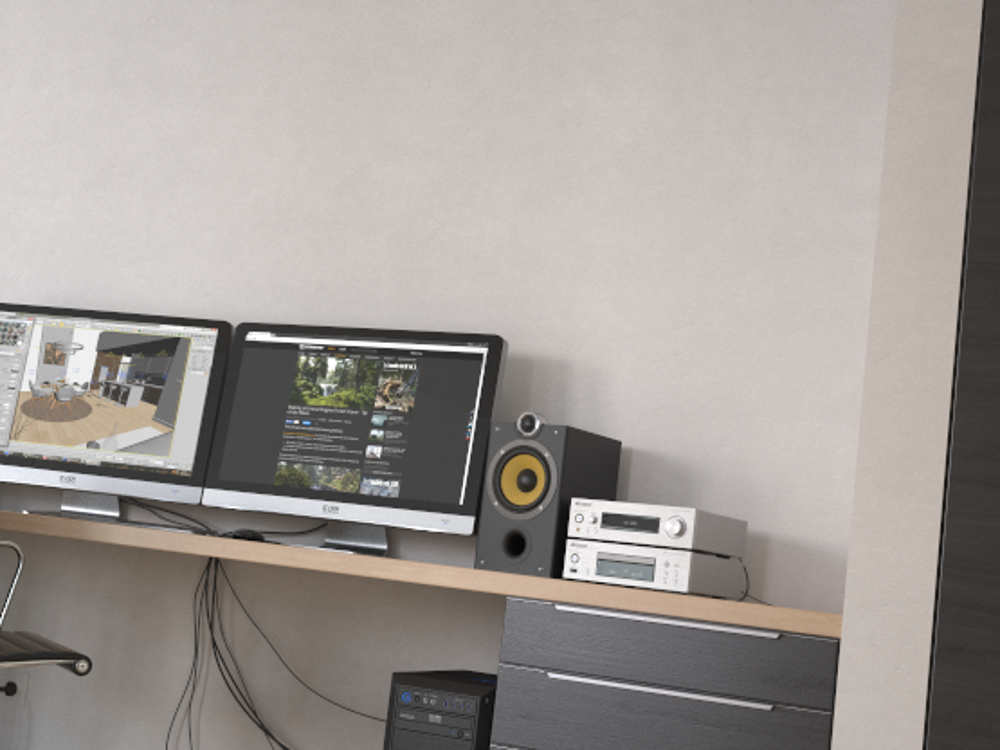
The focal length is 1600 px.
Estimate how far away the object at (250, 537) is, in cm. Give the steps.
Edge pixels: (202, 535), (313, 545)
Physical size ≈ 24.5 cm
Apparent size = √((313 - 202)² + (545 - 535)²) = 111 px
Distance from the camera = focal length × physical size / apparent size = 1600 × 24.5 / 111 = 353.2 cm
